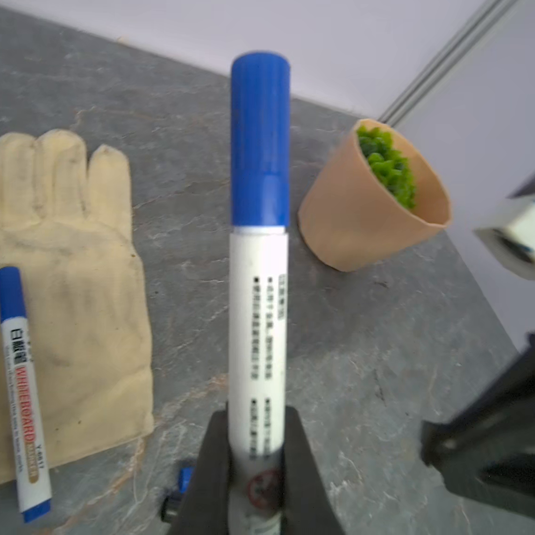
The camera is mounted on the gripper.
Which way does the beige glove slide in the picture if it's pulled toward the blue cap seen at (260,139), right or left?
right
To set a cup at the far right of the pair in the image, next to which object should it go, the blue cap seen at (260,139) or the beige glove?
the blue cap
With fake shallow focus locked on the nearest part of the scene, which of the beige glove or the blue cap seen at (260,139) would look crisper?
the blue cap
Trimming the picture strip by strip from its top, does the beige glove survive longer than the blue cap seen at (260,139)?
yes
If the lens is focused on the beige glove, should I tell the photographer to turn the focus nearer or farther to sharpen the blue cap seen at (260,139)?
nearer
